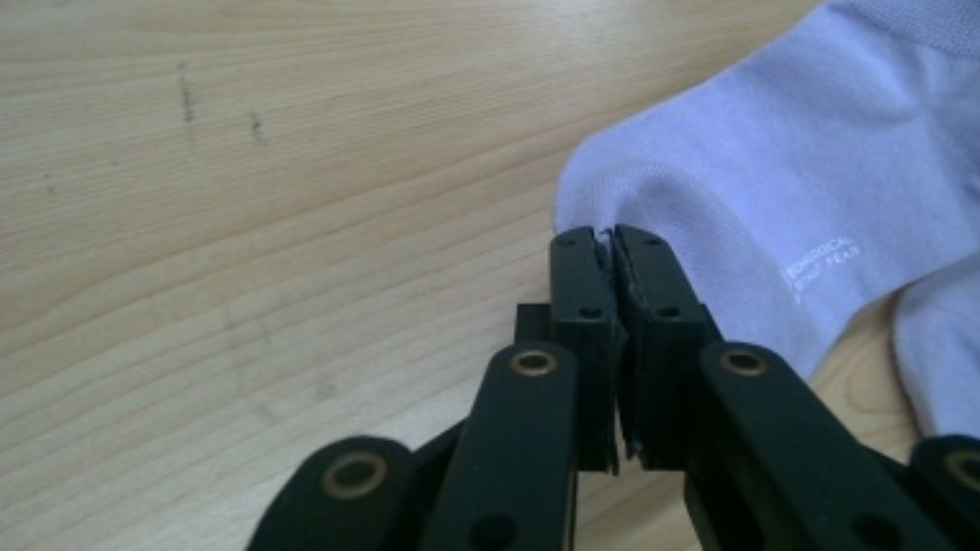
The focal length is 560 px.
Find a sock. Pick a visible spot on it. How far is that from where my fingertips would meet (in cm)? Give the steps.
Where the fingertips would meet: pixel (593, 279), depth ≈ 11.4 cm
Sock: pixel (875, 145), depth ≈ 16.3 cm
Ahead = object depth − fingertip depth = 16.3 − 11.4 = 4.9 cm
Right of the fingertips ≈ 8.7 cm
Down from the fingertips ≈ -3.6 cm
Distance = √(ahead² + right² + down²) = √(4.9² + 8.7² + (-3.6)²) = 10.6 cm
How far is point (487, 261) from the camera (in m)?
0.185
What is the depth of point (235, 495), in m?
0.143
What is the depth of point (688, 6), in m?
0.260
